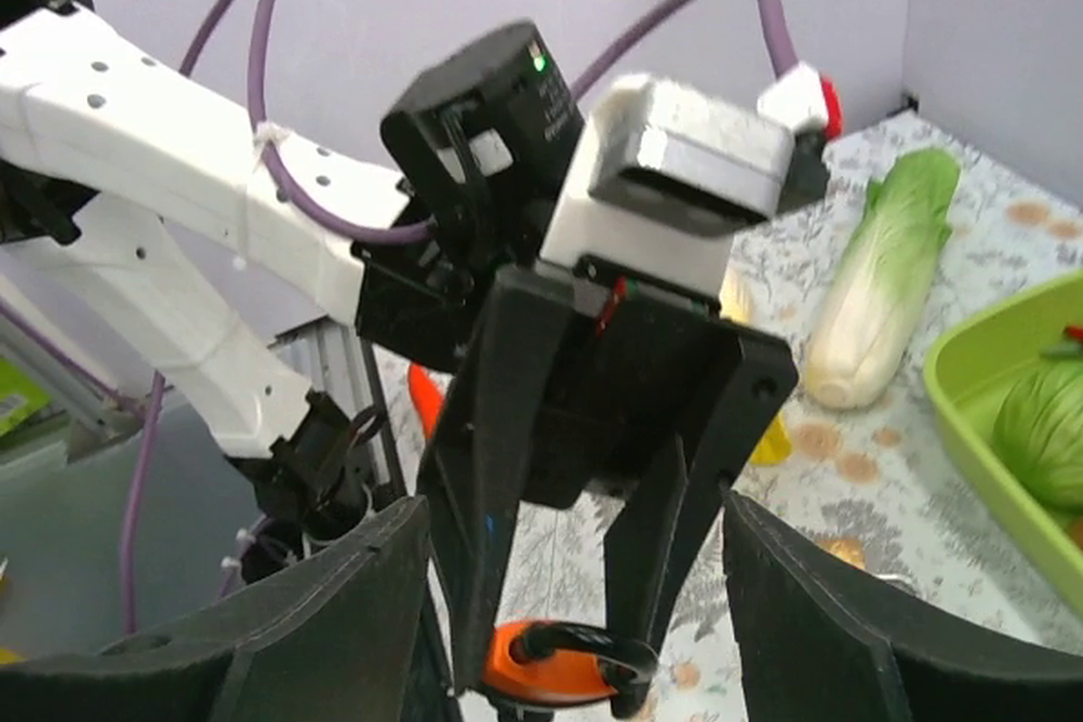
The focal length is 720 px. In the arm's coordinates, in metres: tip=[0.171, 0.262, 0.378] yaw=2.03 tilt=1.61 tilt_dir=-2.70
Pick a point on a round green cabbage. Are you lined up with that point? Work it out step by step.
Round green cabbage: pixel (1076, 428)
Where the gripper would land if lowered straight down: (633, 654)
Error right in the picture ≈ 0.255 m
Error up in the picture ≈ 0.205 m
Picture right, in the arm's axes = (cos(yaw), sin(yaw)) = (cos(2.03), sin(2.03)) = (-0.443, 0.896)
Picture up, in the arm's axes = (-sin(yaw), cos(yaw)) = (-0.896, -0.443)
Move = error right × picture right + error up × picture up = 0.255 × (-0.443, 0.896) + 0.205 × (-0.896, -0.443) = (-0.297, 0.138) m
Target = tip + move = (0.171, 0.262) + (-0.297, 0.138) = (-0.126, 0.400) m
Distance to move = √((-0.297)² + 0.138²) = 0.327 m
Lined up (within 0.02 m)? 0.327 ≥ 0.02, so no
